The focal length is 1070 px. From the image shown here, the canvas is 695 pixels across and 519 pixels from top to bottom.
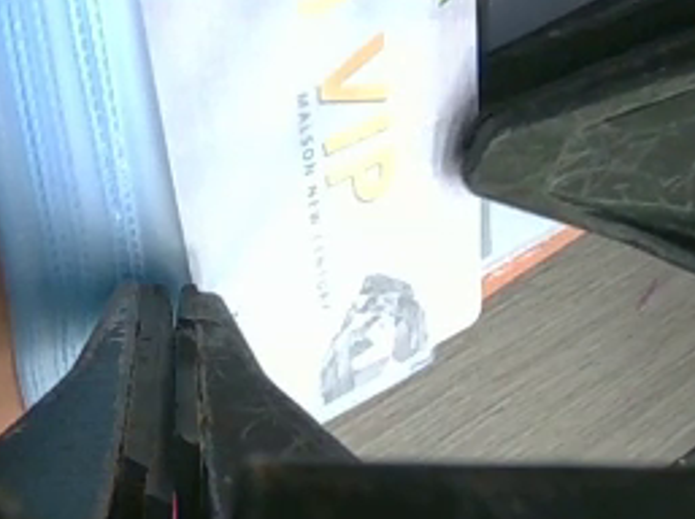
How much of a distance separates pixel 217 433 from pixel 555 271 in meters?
0.16

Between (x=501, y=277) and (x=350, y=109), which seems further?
(x=501, y=277)

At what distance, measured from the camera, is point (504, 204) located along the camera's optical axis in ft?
0.57

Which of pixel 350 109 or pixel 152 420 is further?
pixel 350 109

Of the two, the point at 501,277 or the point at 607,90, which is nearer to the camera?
the point at 607,90

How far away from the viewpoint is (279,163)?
150mm

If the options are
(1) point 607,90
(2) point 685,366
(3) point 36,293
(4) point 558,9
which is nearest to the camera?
(3) point 36,293

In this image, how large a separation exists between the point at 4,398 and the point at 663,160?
104mm

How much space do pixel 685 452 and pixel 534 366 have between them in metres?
0.10

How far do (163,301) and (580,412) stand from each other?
162 mm

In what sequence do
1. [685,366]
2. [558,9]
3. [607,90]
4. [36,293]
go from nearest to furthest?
[36,293], [607,90], [558,9], [685,366]

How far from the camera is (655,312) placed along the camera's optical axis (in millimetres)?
282

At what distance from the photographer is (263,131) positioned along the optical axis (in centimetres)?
14.5

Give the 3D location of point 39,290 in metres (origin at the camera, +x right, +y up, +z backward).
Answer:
(-0.040, -0.004, -0.135)

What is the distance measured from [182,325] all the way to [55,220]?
0.02 metres

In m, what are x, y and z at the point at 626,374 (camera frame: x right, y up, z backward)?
(0.069, -0.029, -0.284)

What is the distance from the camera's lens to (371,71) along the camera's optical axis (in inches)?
6.05

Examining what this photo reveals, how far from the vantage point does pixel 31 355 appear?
139 mm

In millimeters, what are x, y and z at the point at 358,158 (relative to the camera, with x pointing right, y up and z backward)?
(1, 15, -159)

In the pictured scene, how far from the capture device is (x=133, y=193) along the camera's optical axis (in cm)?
13.7

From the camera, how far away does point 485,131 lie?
0.550 feet

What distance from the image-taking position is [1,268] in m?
0.13
